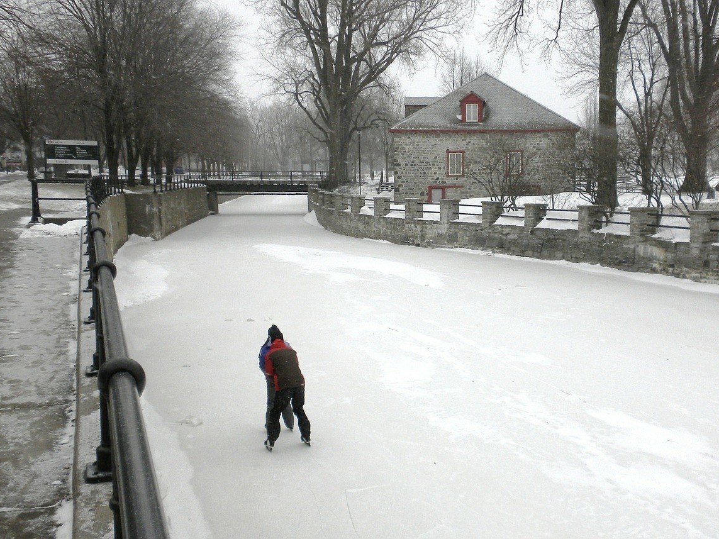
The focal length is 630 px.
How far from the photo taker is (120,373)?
2033 millimetres

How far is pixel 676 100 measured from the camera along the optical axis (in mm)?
25911

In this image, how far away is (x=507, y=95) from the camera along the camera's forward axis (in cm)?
3894

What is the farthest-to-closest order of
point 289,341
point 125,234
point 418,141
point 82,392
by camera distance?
1. point 418,141
2. point 125,234
3. point 289,341
4. point 82,392

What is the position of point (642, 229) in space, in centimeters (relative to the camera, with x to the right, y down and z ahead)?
(773, -108, 1733)

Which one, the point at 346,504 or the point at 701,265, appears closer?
the point at 346,504

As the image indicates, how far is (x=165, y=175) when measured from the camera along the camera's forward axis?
30558 millimetres

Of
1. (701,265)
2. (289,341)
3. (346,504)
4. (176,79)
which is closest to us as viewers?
(346,504)

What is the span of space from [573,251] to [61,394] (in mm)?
17337

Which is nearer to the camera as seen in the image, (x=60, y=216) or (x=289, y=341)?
(x=289, y=341)

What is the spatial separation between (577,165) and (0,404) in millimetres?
20695

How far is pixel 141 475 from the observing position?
160 cm

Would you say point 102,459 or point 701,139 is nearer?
point 102,459

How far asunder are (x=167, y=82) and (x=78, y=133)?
25605 millimetres

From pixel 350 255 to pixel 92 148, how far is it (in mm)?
9624

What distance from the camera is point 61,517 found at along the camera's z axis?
311 centimetres

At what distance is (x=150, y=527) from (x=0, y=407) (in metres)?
3.34

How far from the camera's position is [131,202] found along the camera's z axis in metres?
24.2

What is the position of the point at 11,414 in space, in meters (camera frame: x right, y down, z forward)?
(-2.25, 0.94, 4.11)

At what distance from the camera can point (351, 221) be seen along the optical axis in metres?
28.7

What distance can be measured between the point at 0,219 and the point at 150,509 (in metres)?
16.0

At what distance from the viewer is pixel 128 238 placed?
23.4m

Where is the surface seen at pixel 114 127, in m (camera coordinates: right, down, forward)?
(-12.02, -6.96, 31.18)
